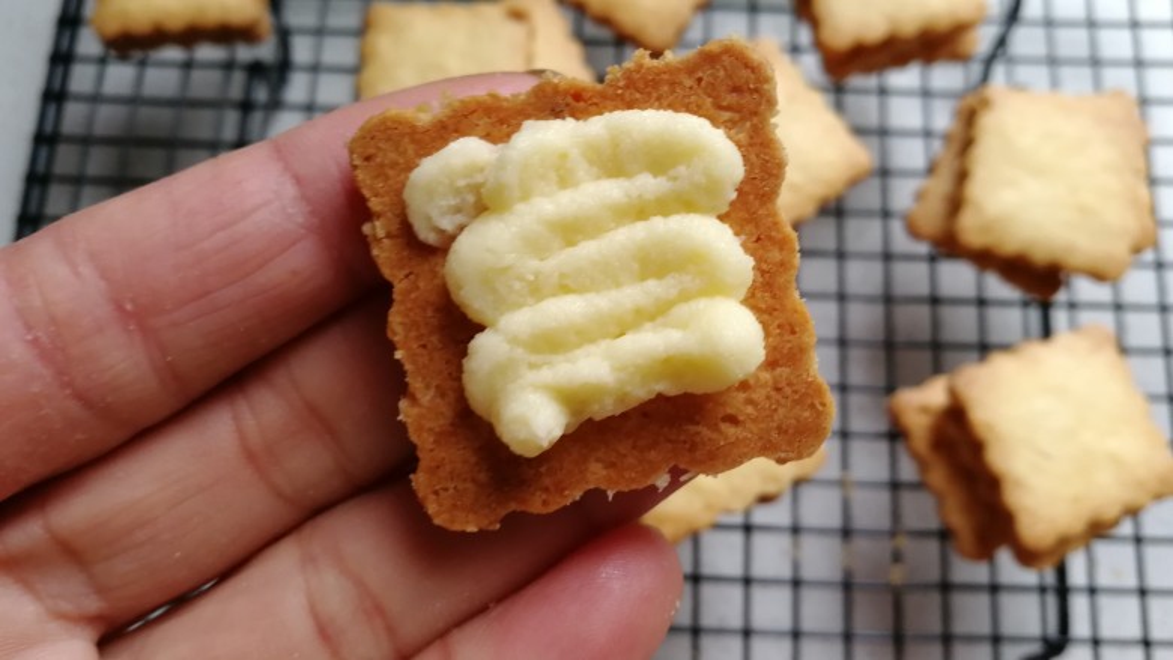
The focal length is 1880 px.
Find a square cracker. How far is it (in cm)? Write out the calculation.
Pixel: (657, 424)
Edges: (427, 510), (770, 72)
Size in pixels = sqrt((770 - 427)^2 + (510 - 72)^2) = 556 px
Physical size ≈ 5.4 cm
Depth = focal length * physical size / size in pixels = 1880 * 5.4 / 556 = 18.3 cm
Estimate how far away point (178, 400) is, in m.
0.197
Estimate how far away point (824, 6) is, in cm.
23.6
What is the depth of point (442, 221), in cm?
18.0
